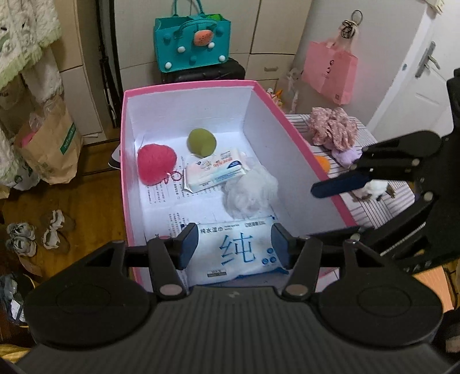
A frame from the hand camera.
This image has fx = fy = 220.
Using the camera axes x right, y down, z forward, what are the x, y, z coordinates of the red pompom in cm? [-10.3, -1.8, 27.9]
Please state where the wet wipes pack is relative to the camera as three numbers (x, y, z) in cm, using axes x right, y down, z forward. [-0.2, 8.9, 24.2]
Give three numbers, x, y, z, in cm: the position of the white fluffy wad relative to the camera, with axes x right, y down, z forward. [2.2, 1.9, 26.3]
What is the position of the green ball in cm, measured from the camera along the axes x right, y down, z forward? [-4.7, -5.4, 32.7]
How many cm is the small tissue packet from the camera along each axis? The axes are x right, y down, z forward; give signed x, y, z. [-2.1, -0.9, 27.9]
